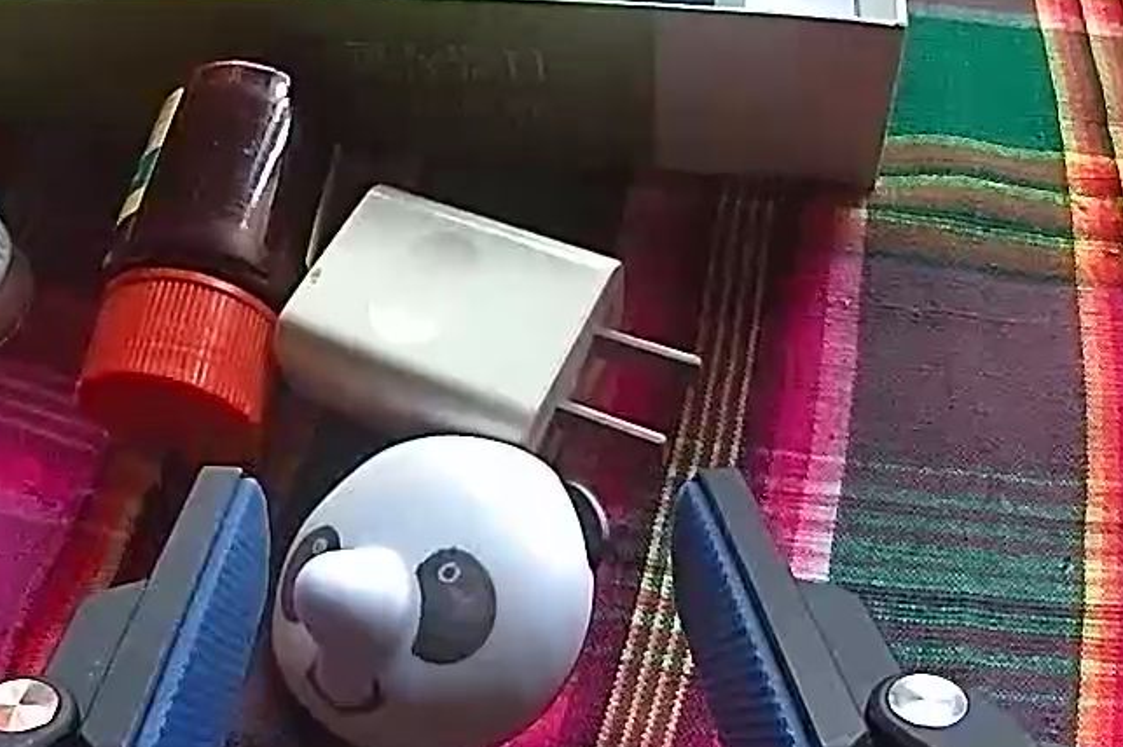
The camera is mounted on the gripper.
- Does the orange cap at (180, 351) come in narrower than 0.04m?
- yes
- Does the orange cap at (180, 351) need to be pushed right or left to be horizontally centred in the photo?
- right
